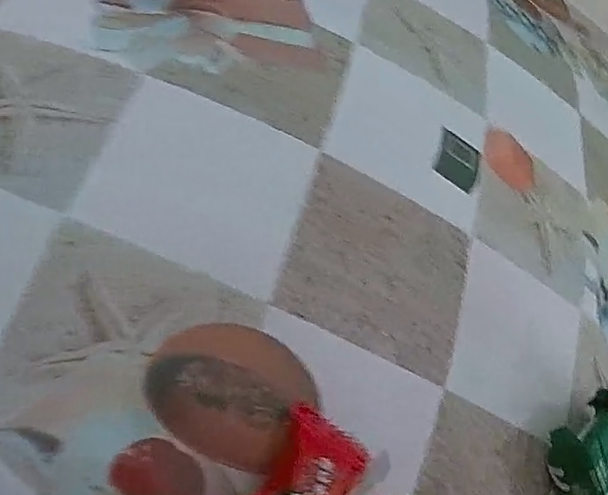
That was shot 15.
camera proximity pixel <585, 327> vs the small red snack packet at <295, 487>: The small red snack packet at <295, 487>
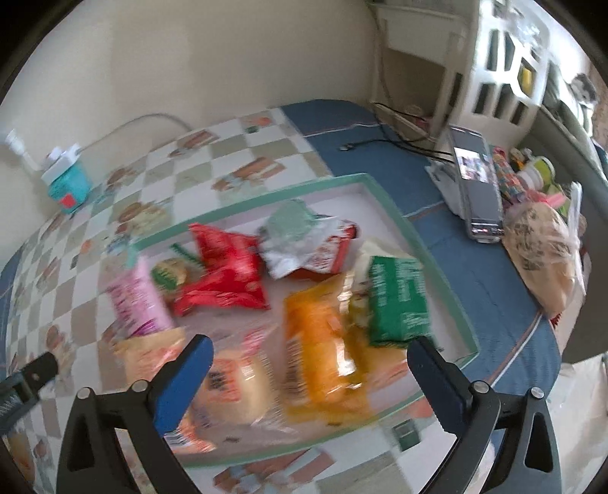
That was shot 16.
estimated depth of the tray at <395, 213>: 231 millimetres
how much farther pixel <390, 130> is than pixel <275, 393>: 226 millimetres
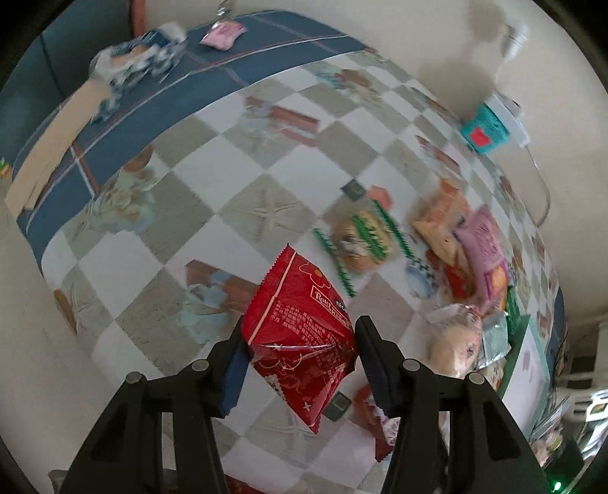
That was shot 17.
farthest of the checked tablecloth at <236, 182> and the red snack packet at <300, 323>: The checked tablecloth
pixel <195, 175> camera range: 183 millimetres
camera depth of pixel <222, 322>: 163 millimetres
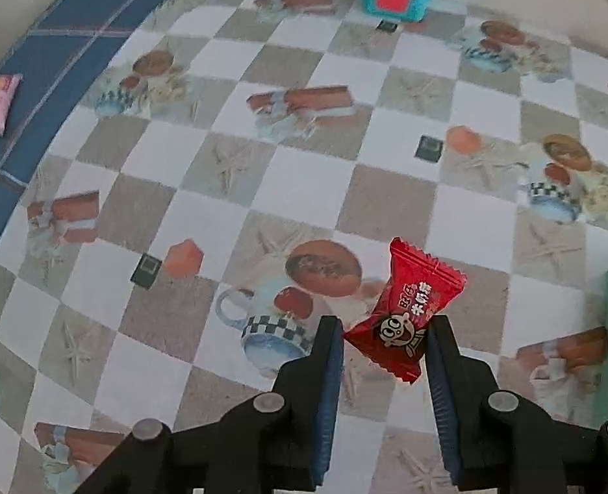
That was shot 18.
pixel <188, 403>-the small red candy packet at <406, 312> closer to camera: The small red candy packet at <406, 312>
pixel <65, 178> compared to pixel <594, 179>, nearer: Pixel <594, 179>
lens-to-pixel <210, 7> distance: 416 millimetres
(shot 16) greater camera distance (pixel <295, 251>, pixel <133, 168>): Pixel <133, 168>
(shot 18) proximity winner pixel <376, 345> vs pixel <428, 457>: Pixel <376, 345>
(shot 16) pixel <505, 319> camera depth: 192 millimetres
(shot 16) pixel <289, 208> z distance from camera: 204 millimetres
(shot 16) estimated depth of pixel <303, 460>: 138 millimetres
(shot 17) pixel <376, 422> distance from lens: 159 millimetres
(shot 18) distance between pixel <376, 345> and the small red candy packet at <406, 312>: 14 millimetres
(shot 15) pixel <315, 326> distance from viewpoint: 163 millimetres
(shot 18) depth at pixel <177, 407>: 246 millimetres
